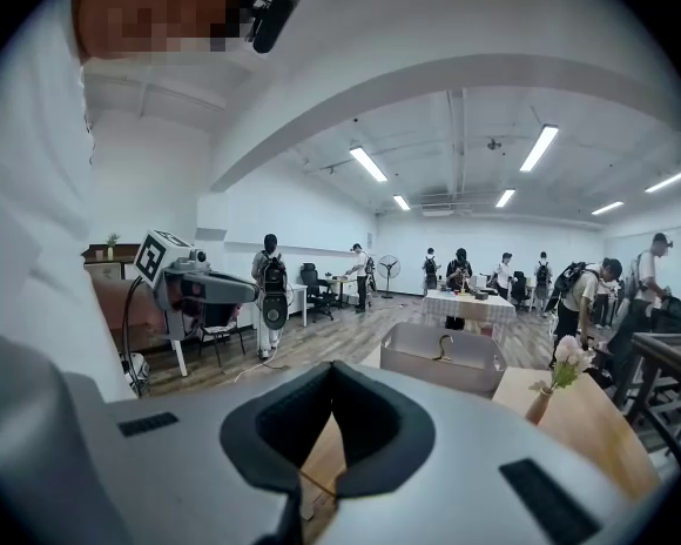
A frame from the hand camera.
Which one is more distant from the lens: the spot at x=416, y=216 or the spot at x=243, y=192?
The more distant is the spot at x=416, y=216.
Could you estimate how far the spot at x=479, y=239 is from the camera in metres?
The camera is 4.73 m from the spot at x=479, y=239.
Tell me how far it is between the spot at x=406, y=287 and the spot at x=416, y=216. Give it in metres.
Close to 2.48 m.
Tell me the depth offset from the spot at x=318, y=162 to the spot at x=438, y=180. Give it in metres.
The spot at x=438, y=180 is farther by 0.76 m.
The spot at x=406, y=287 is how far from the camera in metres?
Around 6.05 m.
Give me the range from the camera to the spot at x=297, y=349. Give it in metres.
That's 2.29 m.
